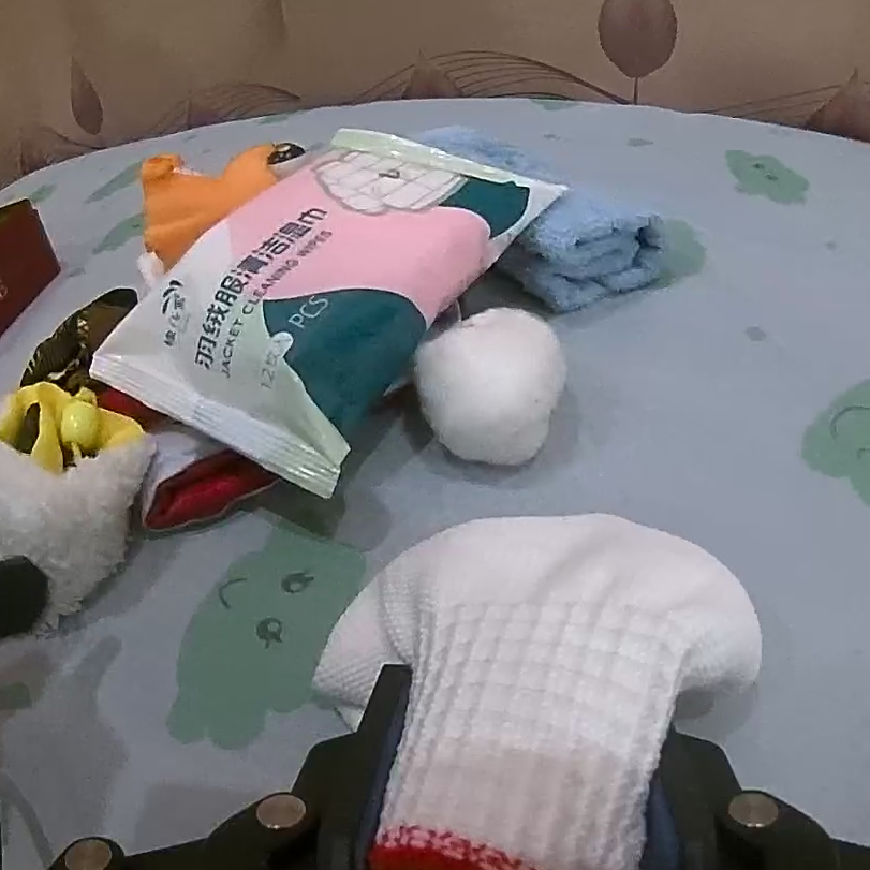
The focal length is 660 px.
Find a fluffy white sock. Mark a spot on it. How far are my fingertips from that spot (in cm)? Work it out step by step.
Where the fingertips would meet: pixel (522, 699), depth: about 12.9 cm
Fluffy white sock: pixel (487, 378), depth: about 15.7 cm
Forward = object depth - fingertip depth = 15.7 - 12.9 = 2.8 cm
Right of the fingertips: about -0.8 cm
Down from the fingertips: about -7.0 cm
Total distance = sqrt(forward^2 + right^2 + down^2) = sqrt(2.8^2 + (-0.8)^2 + (-7.0)^2) = 7.6 cm
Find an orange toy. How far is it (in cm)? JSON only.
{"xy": [183, 203], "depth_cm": 20.2}
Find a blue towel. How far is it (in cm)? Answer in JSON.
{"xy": [588, 247], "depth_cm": 20.6}
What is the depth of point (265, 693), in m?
0.139
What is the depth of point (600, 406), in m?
0.192
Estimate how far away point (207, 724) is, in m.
0.133
